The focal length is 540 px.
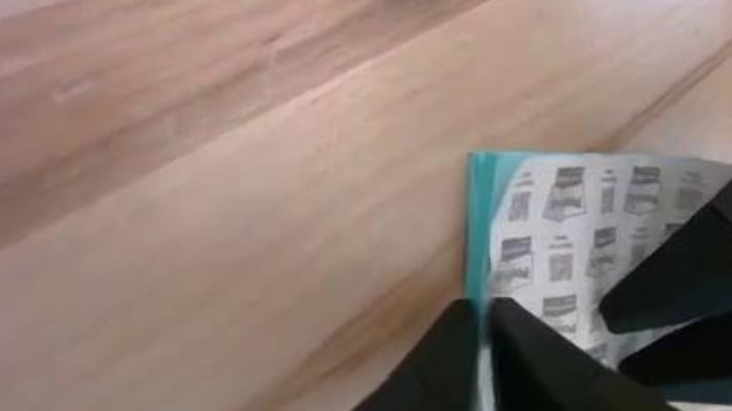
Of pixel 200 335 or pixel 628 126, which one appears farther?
pixel 628 126

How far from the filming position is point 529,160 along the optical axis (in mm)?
111

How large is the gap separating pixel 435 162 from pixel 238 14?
0.136 ft

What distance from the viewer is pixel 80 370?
7.4cm

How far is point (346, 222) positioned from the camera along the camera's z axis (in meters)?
0.091

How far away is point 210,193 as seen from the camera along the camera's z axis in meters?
0.080

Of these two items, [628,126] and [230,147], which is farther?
[628,126]

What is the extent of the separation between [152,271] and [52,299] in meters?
0.012

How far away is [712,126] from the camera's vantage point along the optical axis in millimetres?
151

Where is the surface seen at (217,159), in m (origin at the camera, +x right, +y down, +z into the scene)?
(-0.021, -0.007, 0.080)

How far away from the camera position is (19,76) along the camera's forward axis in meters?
0.068

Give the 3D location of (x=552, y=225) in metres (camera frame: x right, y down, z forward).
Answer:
(0.042, 0.004, 0.116)

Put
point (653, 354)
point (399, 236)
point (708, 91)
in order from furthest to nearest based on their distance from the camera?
point (708, 91)
point (653, 354)
point (399, 236)

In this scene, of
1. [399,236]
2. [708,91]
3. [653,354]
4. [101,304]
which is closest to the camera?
[101,304]

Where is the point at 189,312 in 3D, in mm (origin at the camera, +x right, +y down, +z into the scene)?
(-25, 16, 80)

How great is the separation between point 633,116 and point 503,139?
0.047 metres

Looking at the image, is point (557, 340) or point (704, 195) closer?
point (557, 340)

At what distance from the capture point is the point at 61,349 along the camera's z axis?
73 millimetres

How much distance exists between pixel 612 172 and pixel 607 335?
0.131 feet

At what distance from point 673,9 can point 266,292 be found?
0.125m

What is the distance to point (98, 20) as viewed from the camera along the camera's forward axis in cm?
7.1

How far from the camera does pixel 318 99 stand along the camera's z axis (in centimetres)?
8.6

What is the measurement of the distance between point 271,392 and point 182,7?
5.9cm
